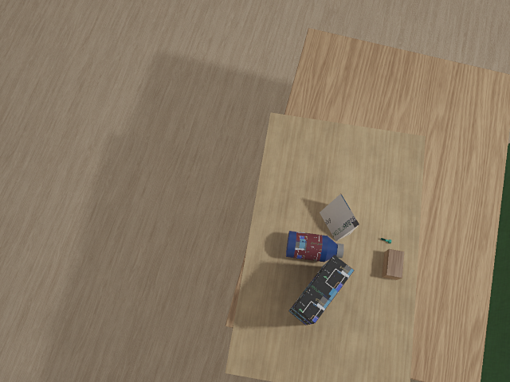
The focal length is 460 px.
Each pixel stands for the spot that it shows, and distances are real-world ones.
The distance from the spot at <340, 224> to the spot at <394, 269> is 14.2 cm.
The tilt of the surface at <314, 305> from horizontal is 0°.
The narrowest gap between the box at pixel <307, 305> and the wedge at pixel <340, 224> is 6.2 cm.
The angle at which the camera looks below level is 73°.
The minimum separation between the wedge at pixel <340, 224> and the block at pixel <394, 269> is 8.1 cm.
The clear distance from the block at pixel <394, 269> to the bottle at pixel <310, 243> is 9.2 cm.
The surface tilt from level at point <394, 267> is 0°.
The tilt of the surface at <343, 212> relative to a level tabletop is 68°.
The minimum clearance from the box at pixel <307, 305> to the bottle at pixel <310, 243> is 0.5 cm.
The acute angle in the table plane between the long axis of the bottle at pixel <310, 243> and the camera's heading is 83°.
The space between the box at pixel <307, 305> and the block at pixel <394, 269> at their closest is 9.0 cm.
